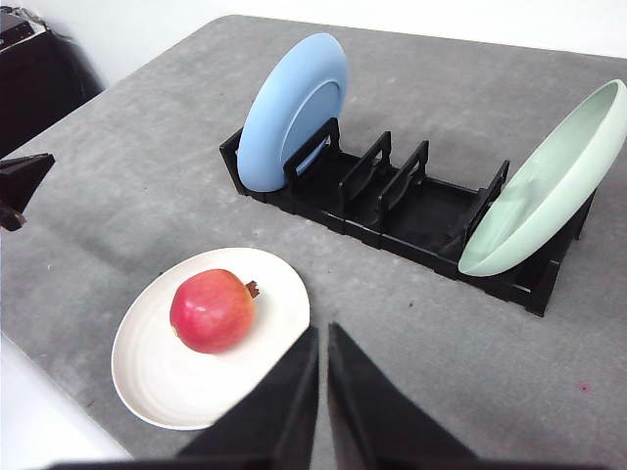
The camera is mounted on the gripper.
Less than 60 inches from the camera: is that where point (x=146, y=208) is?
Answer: yes
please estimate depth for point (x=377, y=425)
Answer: Roughly 75 millimeters.
